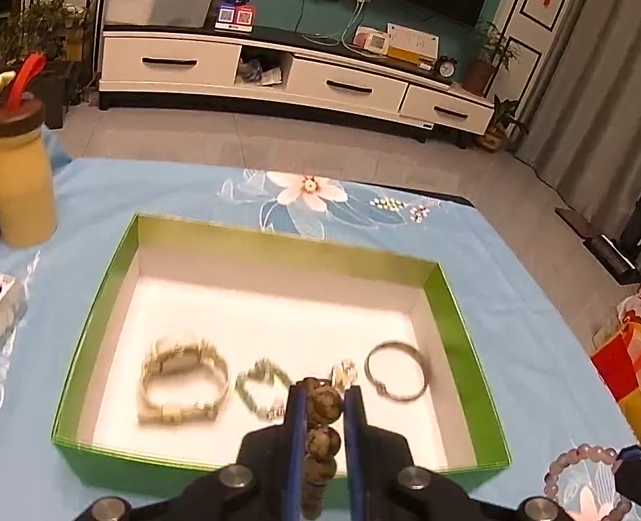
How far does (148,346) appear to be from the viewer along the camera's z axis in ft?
1.002

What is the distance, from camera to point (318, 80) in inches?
70.71

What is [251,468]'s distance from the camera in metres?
0.079

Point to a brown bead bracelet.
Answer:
[322, 443]

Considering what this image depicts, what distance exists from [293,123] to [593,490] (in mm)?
1887

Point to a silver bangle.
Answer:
(396, 371)

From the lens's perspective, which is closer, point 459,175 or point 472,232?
point 472,232

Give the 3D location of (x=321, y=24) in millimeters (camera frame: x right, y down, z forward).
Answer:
(2, -1221, 1893)

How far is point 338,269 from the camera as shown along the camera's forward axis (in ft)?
1.218

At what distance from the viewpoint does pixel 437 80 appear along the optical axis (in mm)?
1953

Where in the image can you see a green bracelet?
(263, 374)

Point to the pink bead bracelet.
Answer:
(579, 487)

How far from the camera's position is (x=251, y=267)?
1.184 feet

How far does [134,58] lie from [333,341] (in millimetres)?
1643

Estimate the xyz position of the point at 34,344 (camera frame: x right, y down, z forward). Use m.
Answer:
(-0.233, 0.063, 0.273)

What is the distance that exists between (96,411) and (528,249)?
175.5cm

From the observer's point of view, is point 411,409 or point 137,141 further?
point 137,141

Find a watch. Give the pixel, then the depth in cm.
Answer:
(181, 380), 28.9 cm

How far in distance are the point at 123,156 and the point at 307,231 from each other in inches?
46.14

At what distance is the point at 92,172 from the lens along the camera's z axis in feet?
1.514

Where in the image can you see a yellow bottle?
(19,168)

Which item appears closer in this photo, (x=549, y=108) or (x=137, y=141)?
(x=137, y=141)

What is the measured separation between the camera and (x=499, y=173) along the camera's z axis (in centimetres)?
225.3
